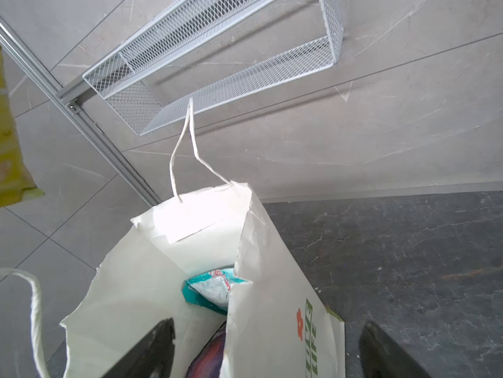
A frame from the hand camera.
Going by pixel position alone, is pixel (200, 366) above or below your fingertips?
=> below
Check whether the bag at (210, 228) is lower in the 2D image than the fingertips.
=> no
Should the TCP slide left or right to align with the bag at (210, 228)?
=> left
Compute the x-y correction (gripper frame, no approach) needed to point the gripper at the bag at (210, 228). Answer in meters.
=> left 0.068, down 0.070
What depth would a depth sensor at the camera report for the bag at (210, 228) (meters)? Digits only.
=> 0.286
